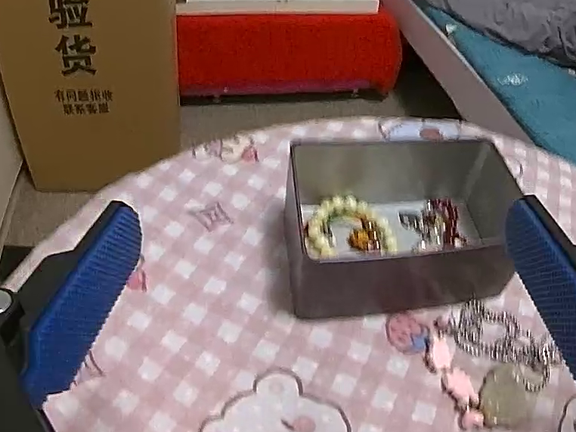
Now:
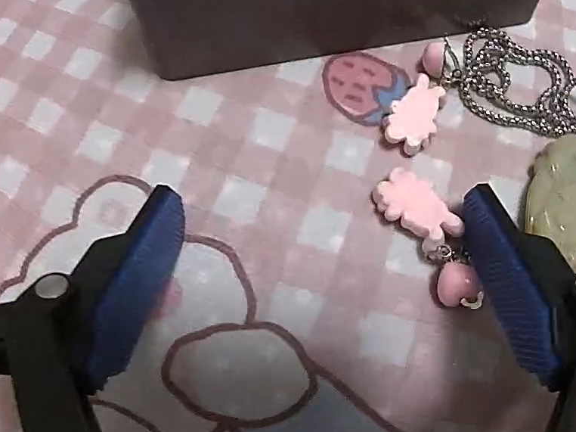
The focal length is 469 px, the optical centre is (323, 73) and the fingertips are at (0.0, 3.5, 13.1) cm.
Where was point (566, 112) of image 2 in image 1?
[511, 349]
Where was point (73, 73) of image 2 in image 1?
[243, 308]
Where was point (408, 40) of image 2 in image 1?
[430, 306]
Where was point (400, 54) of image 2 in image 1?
[426, 316]
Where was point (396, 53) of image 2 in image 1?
[424, 315]
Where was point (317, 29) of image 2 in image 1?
[386, 303]
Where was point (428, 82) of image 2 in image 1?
[439, 332]
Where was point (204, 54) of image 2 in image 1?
[327, 312]
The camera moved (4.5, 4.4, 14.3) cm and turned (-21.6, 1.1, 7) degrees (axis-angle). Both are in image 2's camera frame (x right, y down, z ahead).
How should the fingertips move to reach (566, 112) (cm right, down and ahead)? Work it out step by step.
Match in image 1: (511, 349)
Lens distortion: too large to triangulate
Estimated depth ≈ 14.3 cm
Right of the camera ≈ 8.2 cm
Down from the camera ≈ 1.3 cm
Offset = (right, down, depth) − fingertips = (8.2, 1.3, 14.3) − (0.0, 3.5, 13.1) = (8.2, -2.2, 1.2) cm
Is that point where the fingertips would close? no
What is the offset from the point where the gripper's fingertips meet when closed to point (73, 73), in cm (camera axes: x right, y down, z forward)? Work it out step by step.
Match in image 1: (243, 308)
Lens distortion: too large to triangulate
Estimated depth ≈ 14.6 cm
Right of the camera ≈ -8.7 cm
Down from the camera ≈ 0.0 cm
Offset = (right, down, depth) − fingertips = (-8.7, 0.0, 14.6) − (0.0, 3.5, 13.1) = (-8.7, -3.5, 1.5) cm
Is that point where the fingertips would close? no
